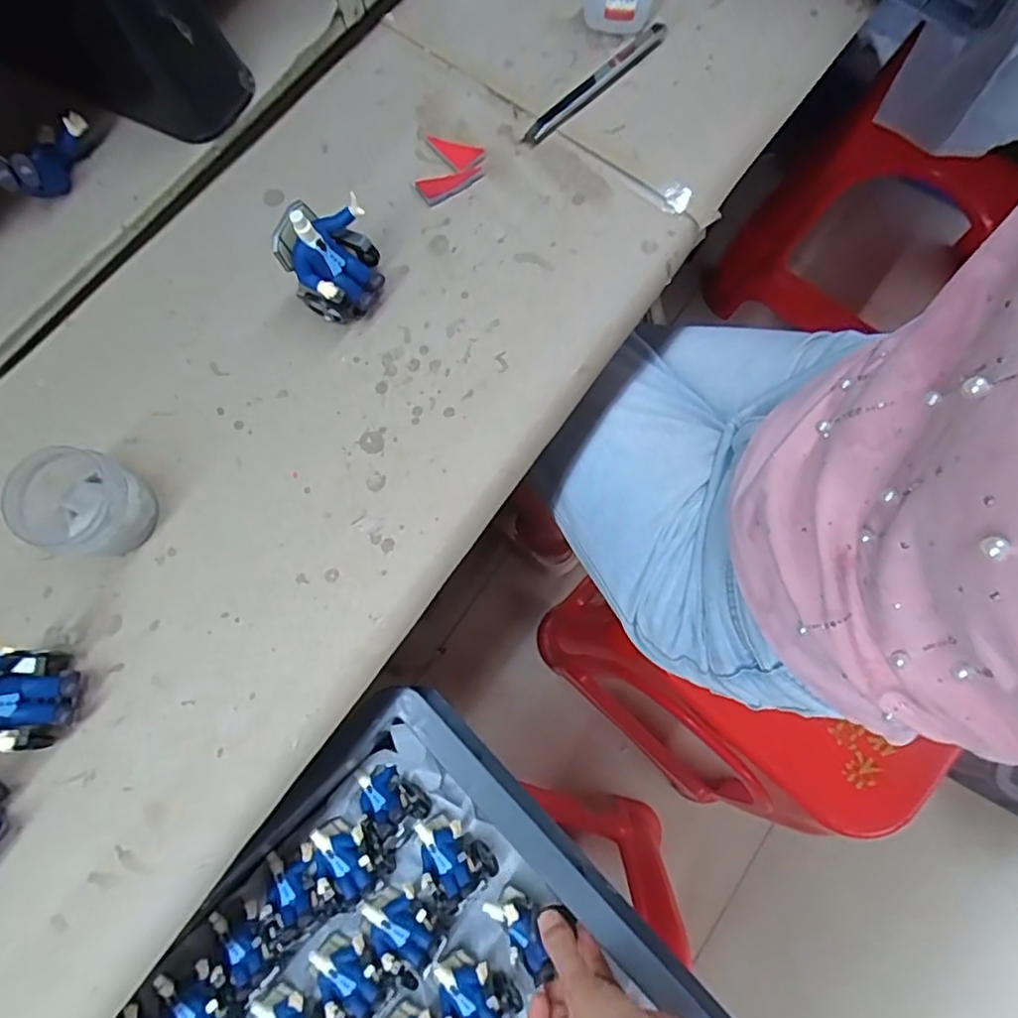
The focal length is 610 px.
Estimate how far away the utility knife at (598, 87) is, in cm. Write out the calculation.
Edge pixels: (526, 145), (664, 25)
True size parallel to the image plane ≈ 11.7 cm
Apparent size = sqrt((664 - 526)^2 + (145 - 25)^2) = 183 px
Depth = focal length * true size / apparent size = 610 * 11.7 / 183 = 39.0 cm
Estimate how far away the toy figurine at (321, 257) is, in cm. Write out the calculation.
Edge pixels: (297, 200), (343, 323)
True size parallel to the image plane ≈ 7.3 cm
Apparent size = sqrt((343 - 297)^2 + (323 - 200)^2) = 131 px
Depth = focal length * true size / apparent size = 610 * 7.3 / 131 = 34.0 cm
